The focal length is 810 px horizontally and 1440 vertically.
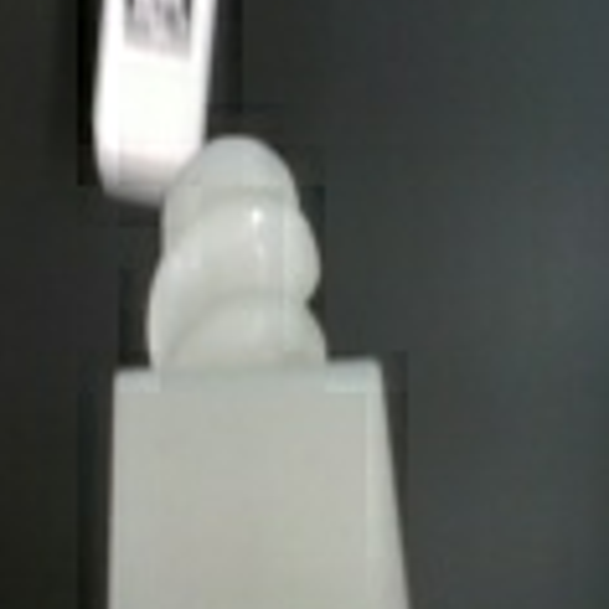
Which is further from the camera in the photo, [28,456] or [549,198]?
[549,198]

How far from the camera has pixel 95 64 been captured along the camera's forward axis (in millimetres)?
250

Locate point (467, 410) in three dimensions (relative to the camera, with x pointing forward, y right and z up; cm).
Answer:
(26.9, 5.2, -1.9)

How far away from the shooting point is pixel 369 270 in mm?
264

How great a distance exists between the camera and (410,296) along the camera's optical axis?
0.27 m

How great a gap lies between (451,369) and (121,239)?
10.8cm

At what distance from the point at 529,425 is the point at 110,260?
137 millimetres

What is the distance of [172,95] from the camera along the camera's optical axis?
22.4 centimetres

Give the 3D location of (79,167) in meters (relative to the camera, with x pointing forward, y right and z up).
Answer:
(0.249, -0.070, 0.024)

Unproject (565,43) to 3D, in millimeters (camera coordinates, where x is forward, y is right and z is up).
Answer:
(276, 83, 47)

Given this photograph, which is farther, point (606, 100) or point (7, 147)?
point (606, 100)

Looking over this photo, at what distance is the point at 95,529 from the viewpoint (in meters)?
0.25

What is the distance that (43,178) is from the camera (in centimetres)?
24.7

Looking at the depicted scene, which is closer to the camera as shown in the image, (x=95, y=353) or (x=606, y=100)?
(x=95, y=353)

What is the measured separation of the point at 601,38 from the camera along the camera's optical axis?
0.913 feet

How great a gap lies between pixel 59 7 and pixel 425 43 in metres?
0.12

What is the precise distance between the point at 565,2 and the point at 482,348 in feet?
0.22

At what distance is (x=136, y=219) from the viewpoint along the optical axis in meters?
0.25

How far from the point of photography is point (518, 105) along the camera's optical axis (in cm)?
27.3

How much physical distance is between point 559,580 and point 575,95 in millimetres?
88

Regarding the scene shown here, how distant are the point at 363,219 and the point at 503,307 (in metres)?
0.05
